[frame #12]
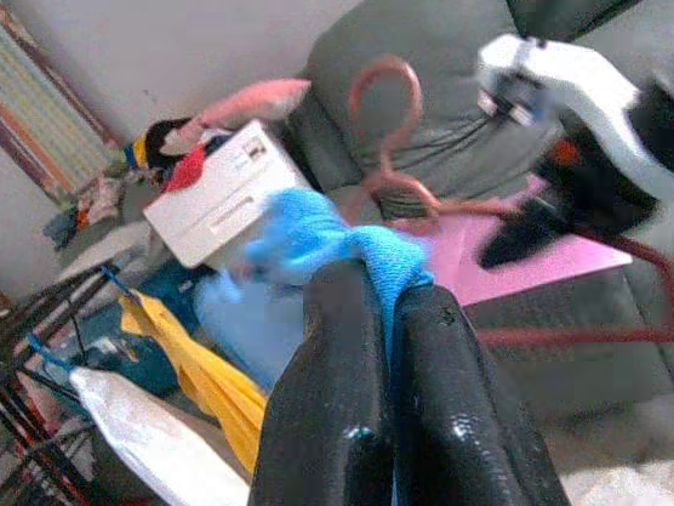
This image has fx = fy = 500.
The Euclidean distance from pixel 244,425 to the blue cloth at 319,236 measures 76.6 cm.
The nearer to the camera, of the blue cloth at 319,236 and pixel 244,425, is the blue cloth at 319,236.
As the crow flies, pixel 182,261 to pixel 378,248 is 109.9 cm.
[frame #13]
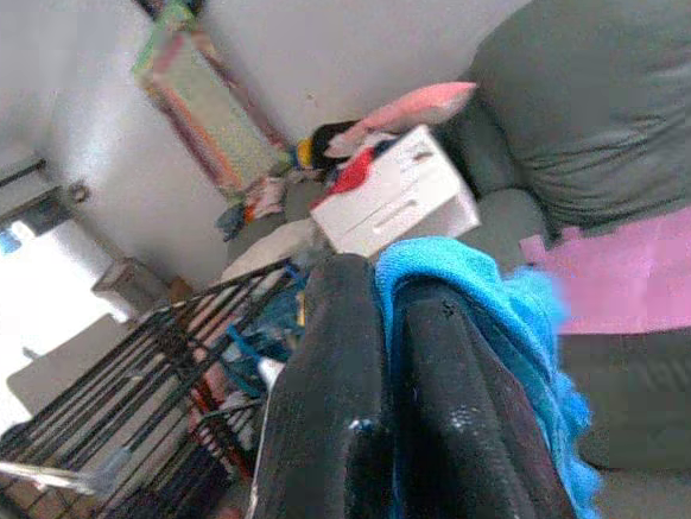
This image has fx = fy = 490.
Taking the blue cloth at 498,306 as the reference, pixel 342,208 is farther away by 103.9 cm.
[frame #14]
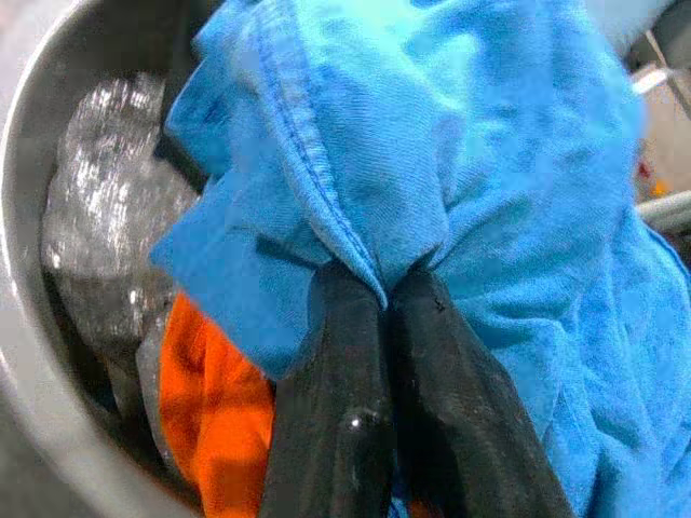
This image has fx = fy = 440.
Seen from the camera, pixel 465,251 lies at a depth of 10.1 cm.
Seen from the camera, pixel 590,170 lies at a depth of 10.9 cm.
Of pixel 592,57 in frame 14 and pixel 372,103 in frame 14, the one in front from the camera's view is pixel 372,103 in frame 14.
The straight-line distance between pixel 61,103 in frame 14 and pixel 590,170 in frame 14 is 20.1 cm.
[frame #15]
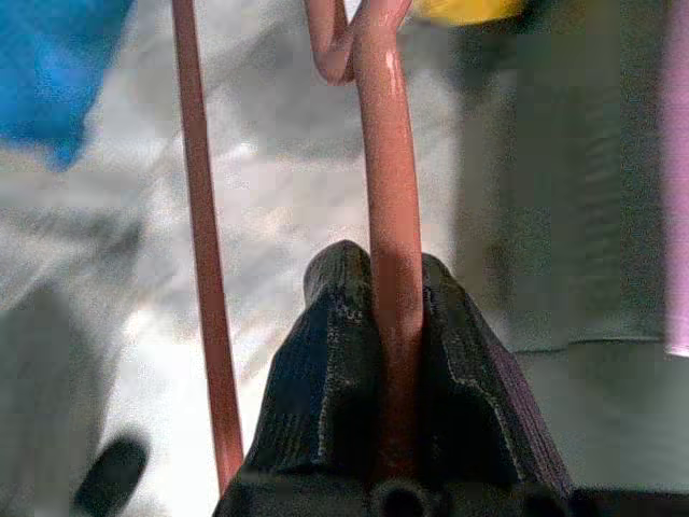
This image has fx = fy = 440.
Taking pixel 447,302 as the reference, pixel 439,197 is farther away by 81.7 cm.
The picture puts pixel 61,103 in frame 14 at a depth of 18.5 cm.
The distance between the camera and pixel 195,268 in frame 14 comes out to 12.4 cm.
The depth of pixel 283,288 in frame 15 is 75.8 cm.
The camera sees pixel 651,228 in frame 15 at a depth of 46.3 cm.
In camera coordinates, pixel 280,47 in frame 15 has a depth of 89.5 cm.
